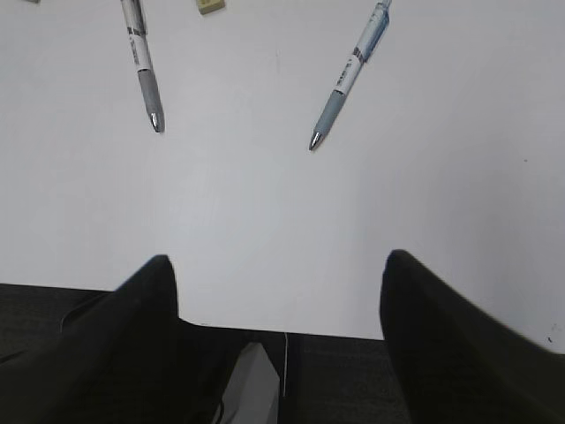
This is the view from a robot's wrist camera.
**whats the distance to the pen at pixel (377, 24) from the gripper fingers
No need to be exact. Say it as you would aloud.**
Three hundred three millimetres.

